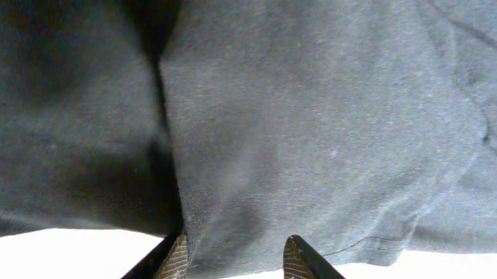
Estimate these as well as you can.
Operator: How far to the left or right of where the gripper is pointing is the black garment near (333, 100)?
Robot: Right: 1.5 inches
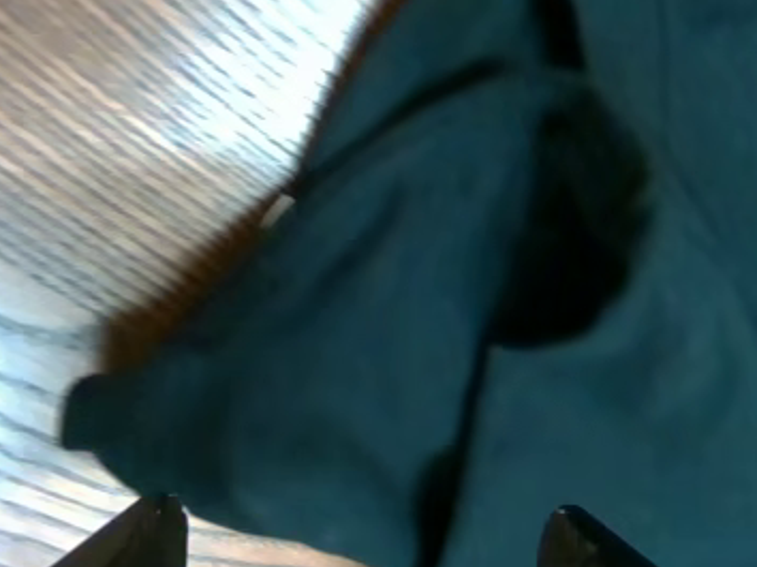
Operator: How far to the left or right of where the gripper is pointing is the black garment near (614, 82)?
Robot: Right: 2.4 inches
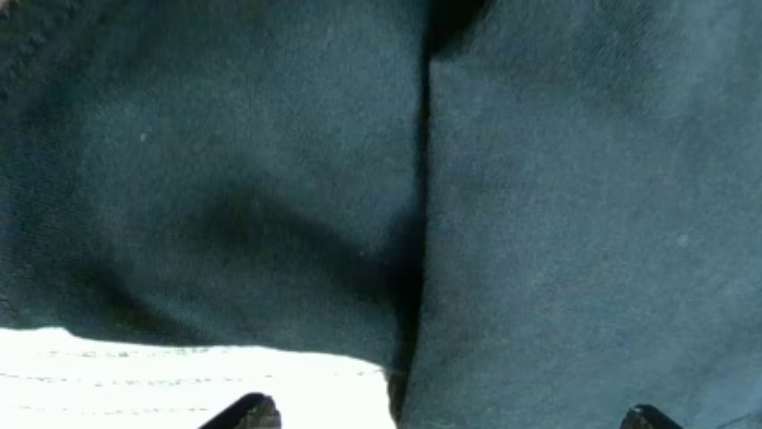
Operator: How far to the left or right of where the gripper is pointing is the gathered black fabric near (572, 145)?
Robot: Right: 1.1 inches
